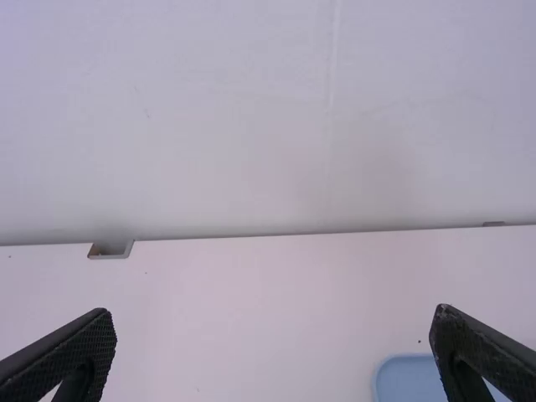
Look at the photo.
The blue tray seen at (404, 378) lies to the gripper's right.
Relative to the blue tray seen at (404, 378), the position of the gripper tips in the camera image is higher.
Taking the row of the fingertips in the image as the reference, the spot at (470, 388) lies below it.
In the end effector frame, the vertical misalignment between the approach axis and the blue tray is 23.6 centimeters down.
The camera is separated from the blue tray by 33.7 centimeters.
